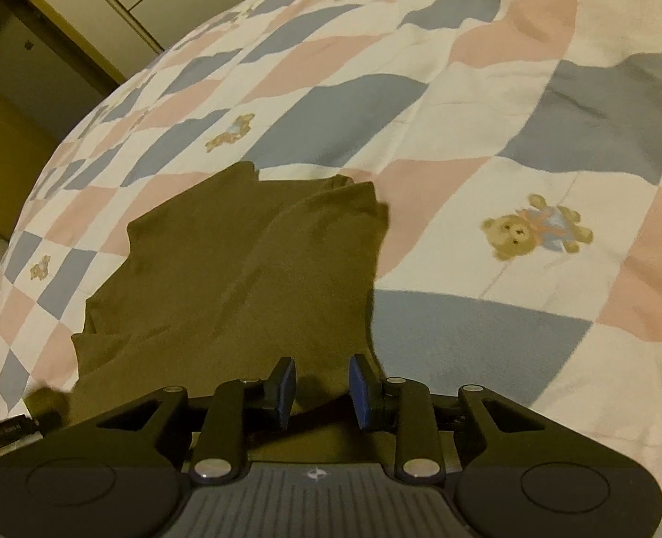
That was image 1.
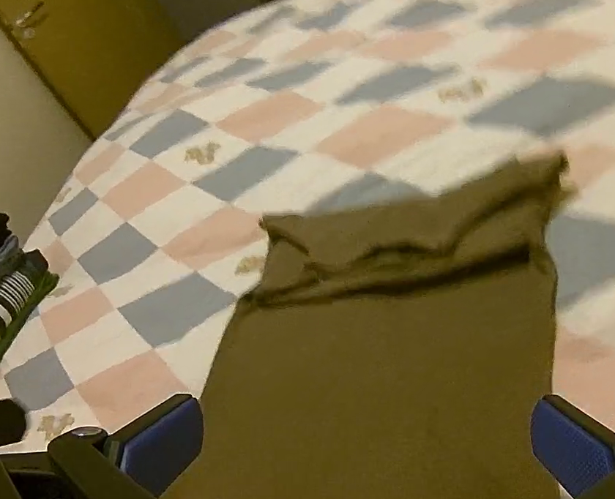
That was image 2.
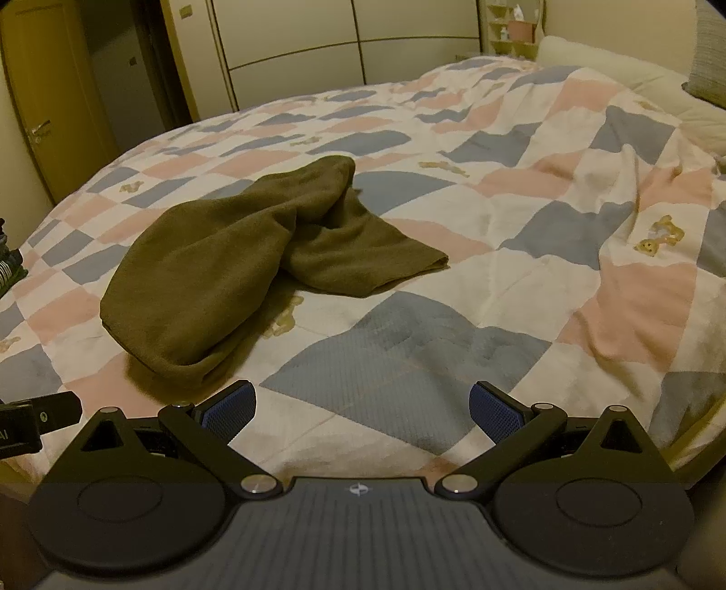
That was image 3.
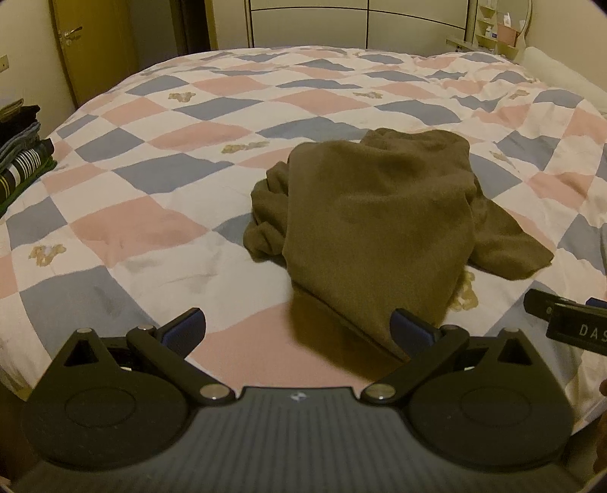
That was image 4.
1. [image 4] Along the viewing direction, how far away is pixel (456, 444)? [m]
0.04 m
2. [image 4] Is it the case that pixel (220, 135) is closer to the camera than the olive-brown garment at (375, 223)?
no
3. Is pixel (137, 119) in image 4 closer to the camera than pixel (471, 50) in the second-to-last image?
yes
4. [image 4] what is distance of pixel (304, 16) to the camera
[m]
1.56 m
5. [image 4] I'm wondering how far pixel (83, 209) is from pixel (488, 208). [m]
0.57 m
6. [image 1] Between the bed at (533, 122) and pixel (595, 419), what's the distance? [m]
0.21 m
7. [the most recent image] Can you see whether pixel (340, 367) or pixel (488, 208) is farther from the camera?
pixel (488, 208)
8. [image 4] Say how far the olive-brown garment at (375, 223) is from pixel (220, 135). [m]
0.38 m
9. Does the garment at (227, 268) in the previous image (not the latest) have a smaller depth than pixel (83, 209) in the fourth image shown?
yes
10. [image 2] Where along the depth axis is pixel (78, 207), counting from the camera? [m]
1.11 m
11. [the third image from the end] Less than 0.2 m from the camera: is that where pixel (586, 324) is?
no
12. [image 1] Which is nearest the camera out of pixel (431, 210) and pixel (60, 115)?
pixel (431, 210)
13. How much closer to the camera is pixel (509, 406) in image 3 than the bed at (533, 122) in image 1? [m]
0.13 m
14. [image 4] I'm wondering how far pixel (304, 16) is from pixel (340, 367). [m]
2.20 m
